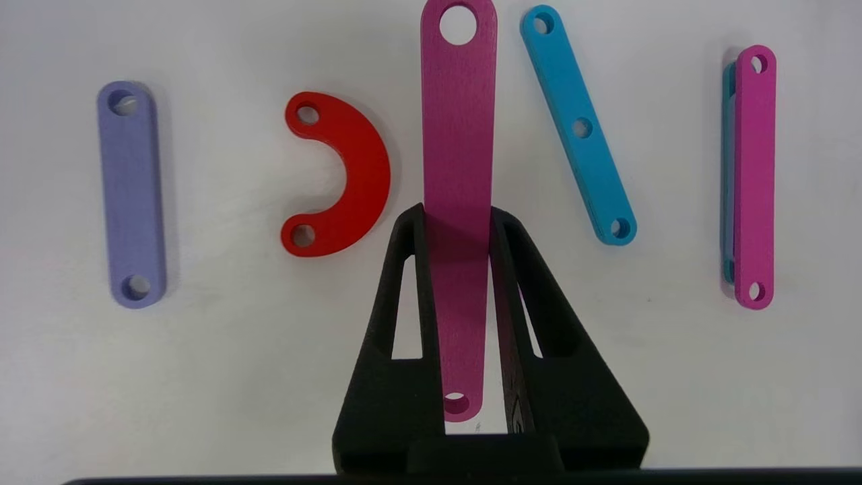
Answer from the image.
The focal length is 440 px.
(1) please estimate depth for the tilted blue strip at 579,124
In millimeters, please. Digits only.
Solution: 206
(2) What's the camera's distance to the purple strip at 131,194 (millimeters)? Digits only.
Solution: 167
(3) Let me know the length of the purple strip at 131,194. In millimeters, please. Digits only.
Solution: 88
